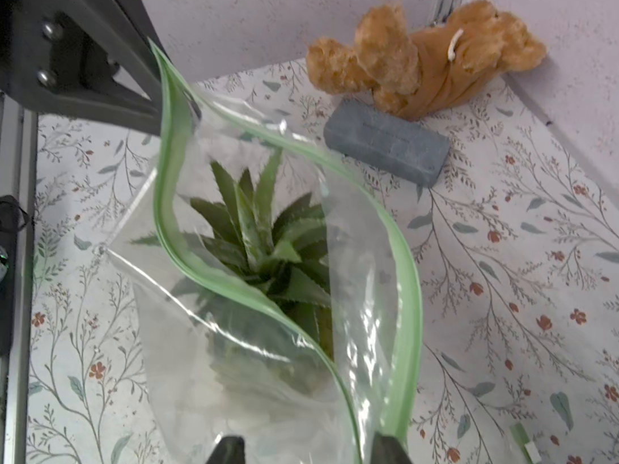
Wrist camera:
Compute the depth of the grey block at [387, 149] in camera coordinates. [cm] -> 49.5 cm
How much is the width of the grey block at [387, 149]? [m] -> 0.071 m
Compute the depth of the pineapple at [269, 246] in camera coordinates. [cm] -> 20.1 cm
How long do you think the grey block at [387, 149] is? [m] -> 0.163 m
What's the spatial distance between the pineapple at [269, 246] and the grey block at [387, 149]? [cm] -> 33.9 cm
